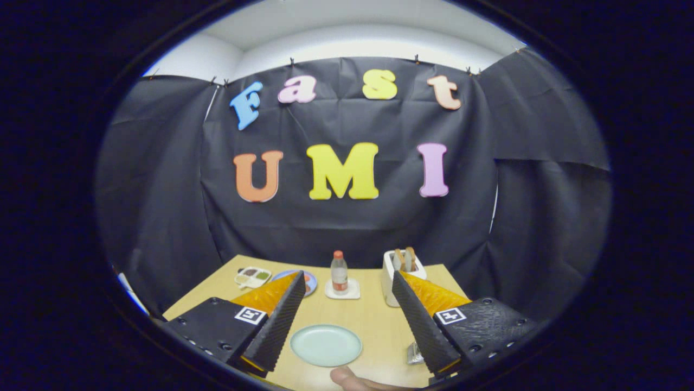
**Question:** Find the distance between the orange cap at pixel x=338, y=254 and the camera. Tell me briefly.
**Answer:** Roughly 555 mm.

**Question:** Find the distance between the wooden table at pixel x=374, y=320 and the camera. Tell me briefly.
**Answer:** Roughly 442 mm.

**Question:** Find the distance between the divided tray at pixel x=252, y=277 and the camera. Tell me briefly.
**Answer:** Roughly 631 mm.

